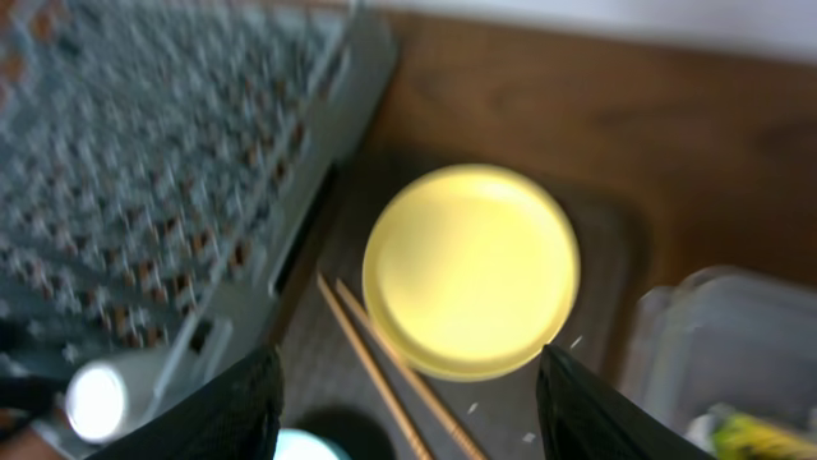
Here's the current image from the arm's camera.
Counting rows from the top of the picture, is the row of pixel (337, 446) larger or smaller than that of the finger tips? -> larger
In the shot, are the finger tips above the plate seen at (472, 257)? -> no
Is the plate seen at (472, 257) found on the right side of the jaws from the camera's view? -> yes
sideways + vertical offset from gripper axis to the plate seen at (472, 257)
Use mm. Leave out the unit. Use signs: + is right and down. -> [61, 111]
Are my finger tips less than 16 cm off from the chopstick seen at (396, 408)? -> no
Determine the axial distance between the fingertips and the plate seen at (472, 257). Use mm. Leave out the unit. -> 264
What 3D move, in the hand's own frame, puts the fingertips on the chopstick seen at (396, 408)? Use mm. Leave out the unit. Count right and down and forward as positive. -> [-8, 216, 186]
